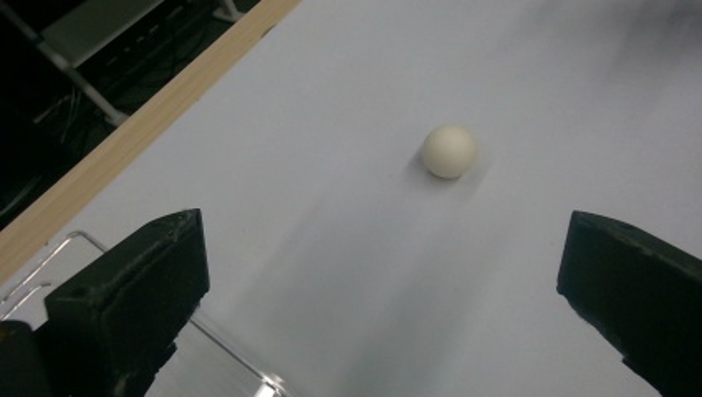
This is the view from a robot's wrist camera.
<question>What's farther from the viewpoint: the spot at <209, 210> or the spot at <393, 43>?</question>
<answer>The farther one is the spot at <393, 43>.</answer>
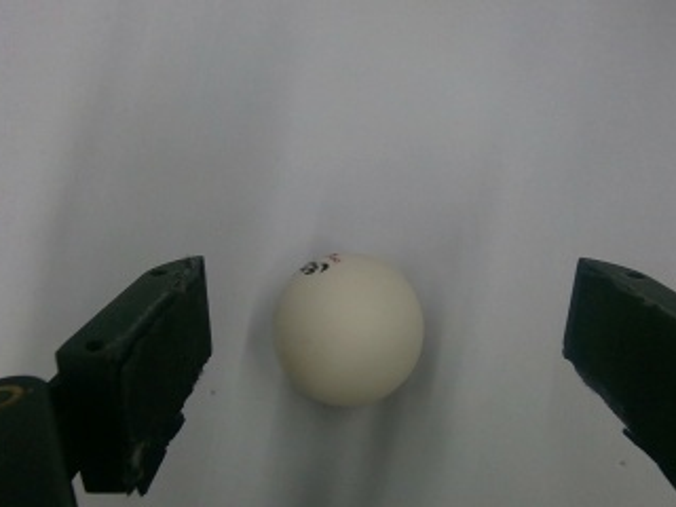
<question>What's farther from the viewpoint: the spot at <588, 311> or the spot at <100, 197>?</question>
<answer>The farther one is the spot at <100, 197>.</answer>
